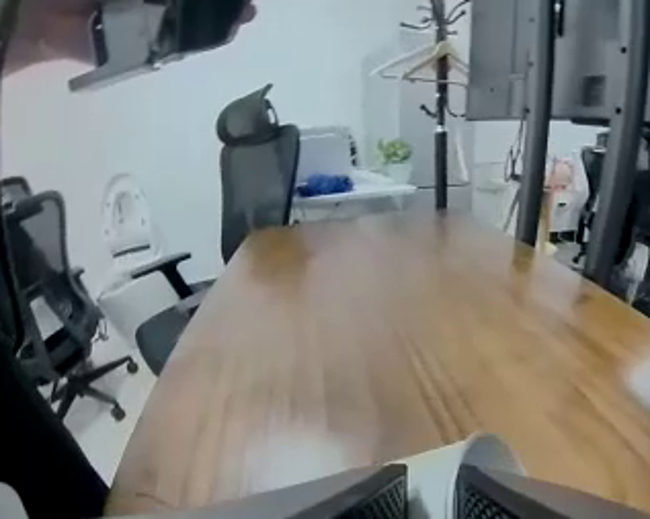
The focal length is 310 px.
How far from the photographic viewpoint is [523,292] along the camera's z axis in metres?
0.352

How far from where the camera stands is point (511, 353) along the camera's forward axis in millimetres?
244

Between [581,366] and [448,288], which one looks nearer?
[581,366]

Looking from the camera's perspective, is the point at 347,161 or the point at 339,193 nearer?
the point at 339,193

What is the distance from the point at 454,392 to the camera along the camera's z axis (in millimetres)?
217

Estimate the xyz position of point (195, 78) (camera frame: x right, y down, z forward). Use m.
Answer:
(-0.910, -1.197, 2.069)

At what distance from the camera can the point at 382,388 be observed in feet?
0.788

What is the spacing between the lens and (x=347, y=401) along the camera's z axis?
9.24 inches

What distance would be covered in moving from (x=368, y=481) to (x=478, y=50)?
1.117 meters

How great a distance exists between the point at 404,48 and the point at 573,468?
1690 mm

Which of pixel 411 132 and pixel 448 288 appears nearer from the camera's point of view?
pixel 448 288

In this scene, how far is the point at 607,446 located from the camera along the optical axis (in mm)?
125

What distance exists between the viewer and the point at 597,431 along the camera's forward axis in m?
0.139

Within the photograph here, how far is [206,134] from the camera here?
2186 millimetres

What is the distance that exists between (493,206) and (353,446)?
2254 millimetres

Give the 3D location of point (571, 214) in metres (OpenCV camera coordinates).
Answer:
(2.238, -0.542, 2.324)

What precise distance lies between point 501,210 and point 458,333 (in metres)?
2.116
